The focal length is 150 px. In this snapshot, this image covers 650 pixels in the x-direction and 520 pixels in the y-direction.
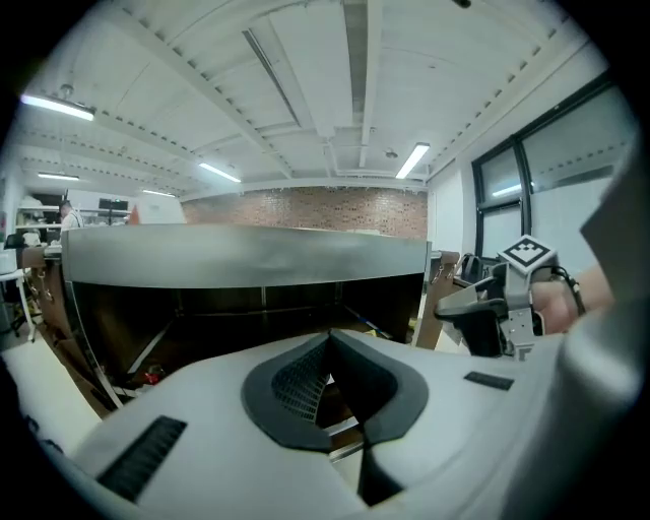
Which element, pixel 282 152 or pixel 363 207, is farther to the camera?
pixel 363 207

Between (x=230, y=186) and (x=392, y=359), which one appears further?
(x=230, y=186)

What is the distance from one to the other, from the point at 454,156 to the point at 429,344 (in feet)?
10.505

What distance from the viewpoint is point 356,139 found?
222.9 cm

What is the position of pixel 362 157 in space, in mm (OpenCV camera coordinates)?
(681, -1966, 2617)

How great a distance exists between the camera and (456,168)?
6.789 ft

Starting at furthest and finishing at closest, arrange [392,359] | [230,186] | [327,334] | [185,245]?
[230,186] > [185,245] > [327,334] > [392,359]

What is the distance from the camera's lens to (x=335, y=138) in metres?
2.254

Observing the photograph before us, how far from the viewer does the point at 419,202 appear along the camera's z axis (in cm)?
339.0

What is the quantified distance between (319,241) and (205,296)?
0.584 metres

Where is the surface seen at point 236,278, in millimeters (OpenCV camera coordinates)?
(-113, 24, 174)

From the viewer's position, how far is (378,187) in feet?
11.461

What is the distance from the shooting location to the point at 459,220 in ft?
7.113

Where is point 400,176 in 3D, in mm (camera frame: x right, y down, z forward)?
(1509, -1702, 2739)

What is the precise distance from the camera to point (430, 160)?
263.5cm

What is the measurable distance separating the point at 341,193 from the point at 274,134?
2002mm

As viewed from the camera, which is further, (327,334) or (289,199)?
(289,199)

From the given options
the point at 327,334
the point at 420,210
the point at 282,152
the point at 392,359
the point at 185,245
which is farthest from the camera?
the point at 420,210

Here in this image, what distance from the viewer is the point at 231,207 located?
12.825 ft

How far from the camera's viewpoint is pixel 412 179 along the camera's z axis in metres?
3.267

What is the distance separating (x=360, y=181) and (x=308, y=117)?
7.060 feet

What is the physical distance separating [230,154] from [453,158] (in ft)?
14.745

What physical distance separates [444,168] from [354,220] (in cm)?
232.9
